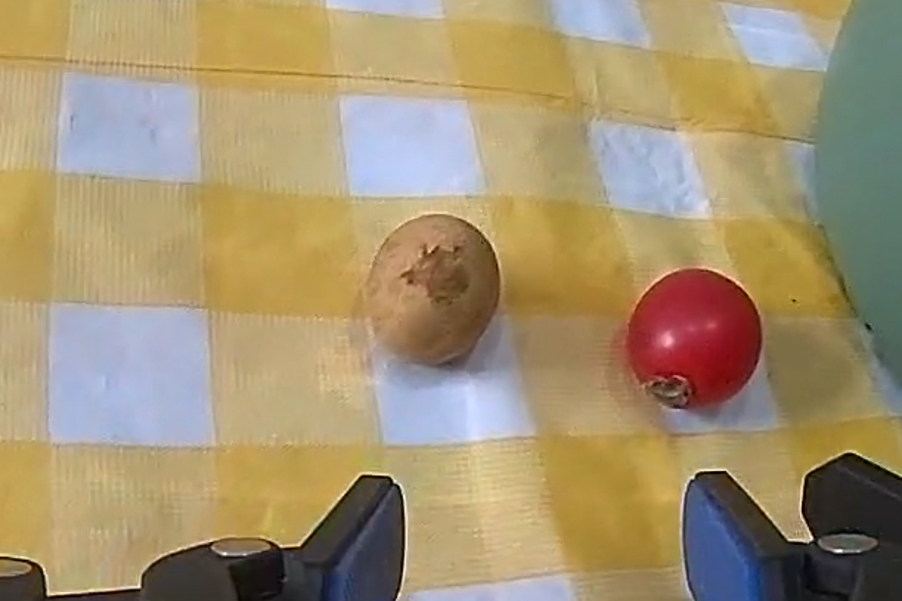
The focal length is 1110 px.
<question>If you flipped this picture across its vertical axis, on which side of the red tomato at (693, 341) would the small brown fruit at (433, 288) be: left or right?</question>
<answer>Right.</answer>
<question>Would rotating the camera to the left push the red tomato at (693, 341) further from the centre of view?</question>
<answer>Yes.</answer>
